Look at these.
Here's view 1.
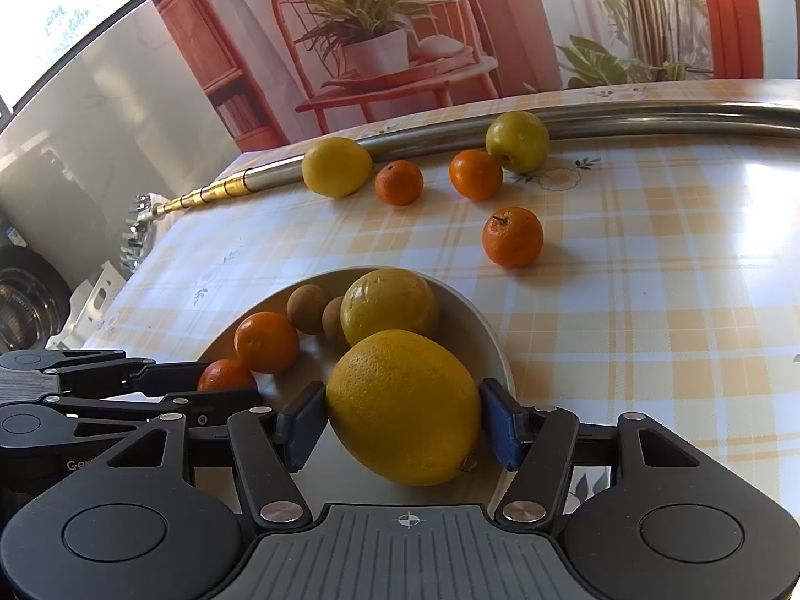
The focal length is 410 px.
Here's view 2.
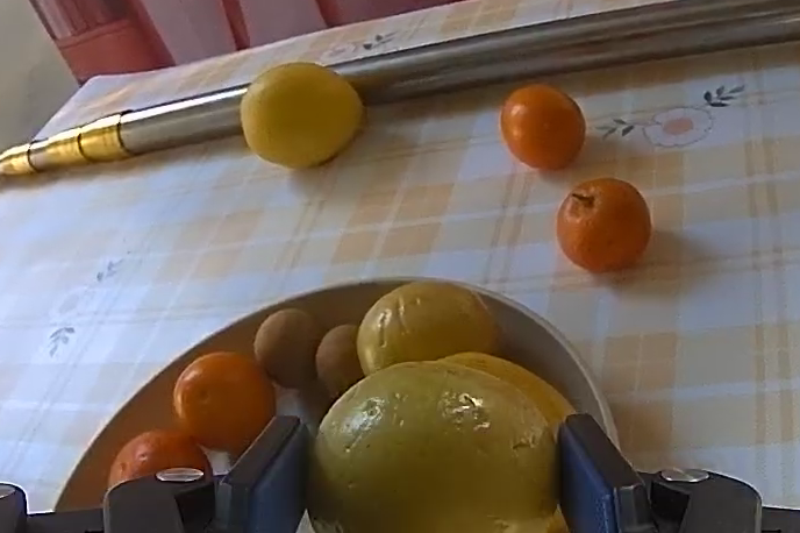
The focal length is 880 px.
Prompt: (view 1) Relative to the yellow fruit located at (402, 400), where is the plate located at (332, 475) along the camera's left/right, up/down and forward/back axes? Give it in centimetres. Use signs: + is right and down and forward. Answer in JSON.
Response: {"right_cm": -3.2, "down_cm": 5.2, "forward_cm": 6.0}

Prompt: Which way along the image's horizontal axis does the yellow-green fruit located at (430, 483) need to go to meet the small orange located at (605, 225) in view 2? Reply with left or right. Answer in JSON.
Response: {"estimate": "right"}

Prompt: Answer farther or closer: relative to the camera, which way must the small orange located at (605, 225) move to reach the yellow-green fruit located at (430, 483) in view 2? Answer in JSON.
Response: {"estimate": "closer"}

